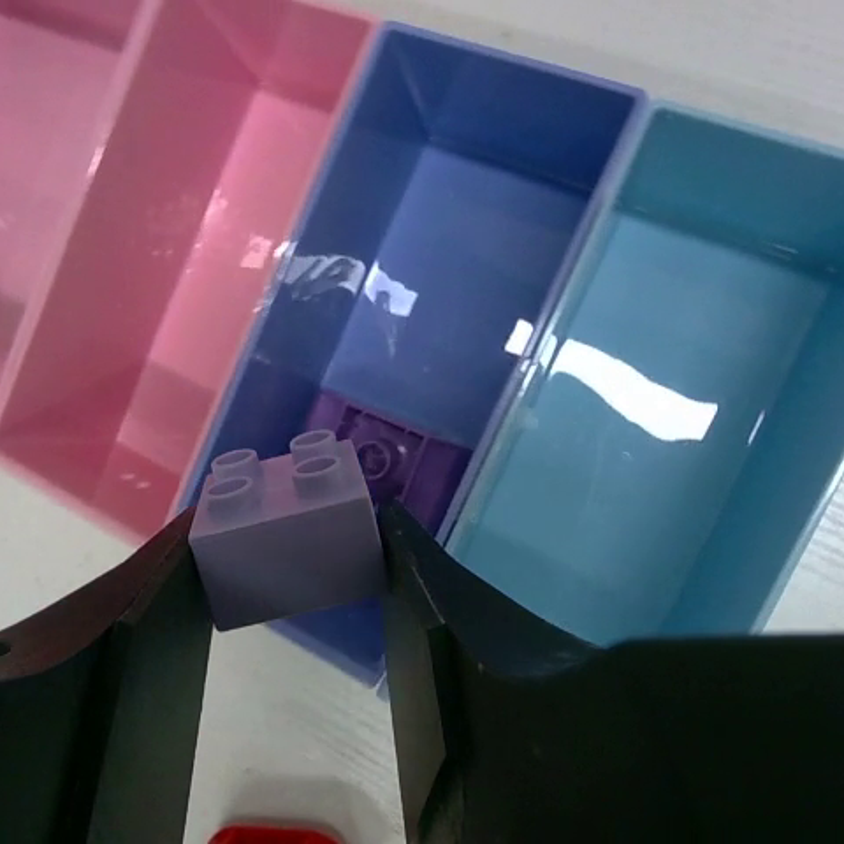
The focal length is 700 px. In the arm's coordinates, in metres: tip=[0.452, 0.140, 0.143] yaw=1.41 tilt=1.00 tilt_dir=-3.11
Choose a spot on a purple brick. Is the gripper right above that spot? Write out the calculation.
Purple brick: pixel (287, 544)
Where the gripper would land: (299, 516)
Offset right in the picture ≈ 0.009 m
Offset up in the picture ≈ -0.004 m
Picture right, in the arm's axes = (cos(yaw), sin(yaw)) = (cos(1.41), sin(1.41)) = (0.160, 0.987)
Picture up, in the arm's axes = (-sin(yaw), cos(yaw)) = (-0.987, 0.160)
Move = offset right × picture right + offset up × picture up = 0.009 × (0.160, 0.987) + (-0.004) × (-0.987, 0.160) = (0.005, 0.008) m
New position = tip + move = (0.452, 0.140) + (0.005, 0.008) = (0.457, 0.148) m
Length of the move = √(0.005² + 0.008²) = 0.009 m
Lined up (within 0.02 m)? 0.009 < 0.02, so yes
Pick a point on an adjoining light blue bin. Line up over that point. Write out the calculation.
Adjoining light blue bin: pixel (681, 431)
Where the gripper would land: (299, 516)
Offset right in the picture ≈ 0.095 m
Offset up in the picture ≈ 0.024 m
Picture right, in the arm's axes = (cos(yaw), sin(yaw)) = (cos(1.41), sin(1.41)) = (0.160, 0.987)
Picture up, in the arm's axes = (-sin(yaw), cos(yaw)) = (-0.987, 0.160)
Move = offset right × picture right + offset up × picture up = 0.095 × (0.160, 0.987) + 0.024 × (-0.987, 0.160) = (-0.008, 0.098) m
New position = tip + move = (0.452, 0.140) + (-0.008, 0.098) = (0.444, 0.238) m
Length of the move = √((-0.008)² + 0.098²) = 0.098 m
Already lined up (within 0.02 m)? 0.098 ≥ 0.02, so no
